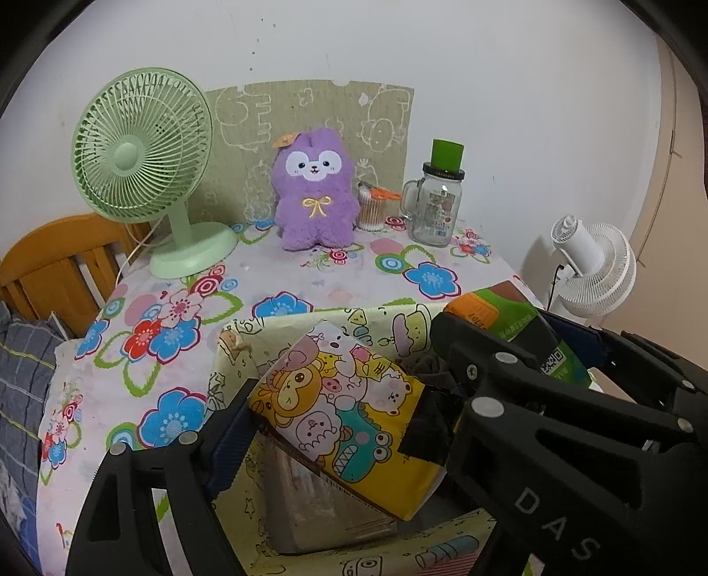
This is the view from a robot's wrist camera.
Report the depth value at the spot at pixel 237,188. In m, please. 0.460 m.
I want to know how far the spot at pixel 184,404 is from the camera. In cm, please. 21.1 cm.
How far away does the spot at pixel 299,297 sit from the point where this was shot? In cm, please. 33.8 cm.
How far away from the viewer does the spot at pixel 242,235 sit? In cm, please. 46.1 cm.
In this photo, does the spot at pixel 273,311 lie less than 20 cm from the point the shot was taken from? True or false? False.
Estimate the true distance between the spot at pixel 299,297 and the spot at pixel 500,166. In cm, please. 54.4 cm.
